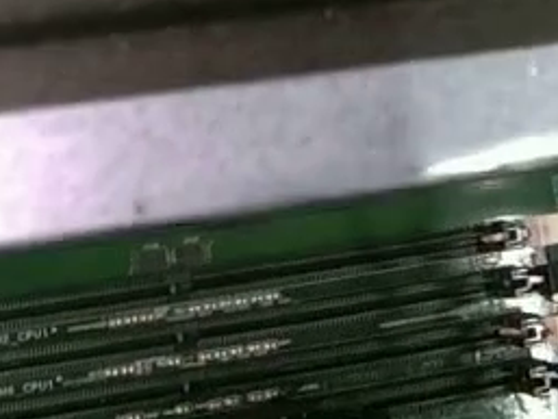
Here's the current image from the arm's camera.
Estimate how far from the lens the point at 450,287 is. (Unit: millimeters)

Around 193 mm.

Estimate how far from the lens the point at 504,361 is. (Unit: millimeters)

Around 193 mm.

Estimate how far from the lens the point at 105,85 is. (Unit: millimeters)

Around 43 mm.

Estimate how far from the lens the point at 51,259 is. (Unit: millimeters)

Around 187 mm.

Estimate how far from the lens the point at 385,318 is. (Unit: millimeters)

Around 192 mm.

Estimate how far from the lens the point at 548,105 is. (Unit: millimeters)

Around 46 mm.

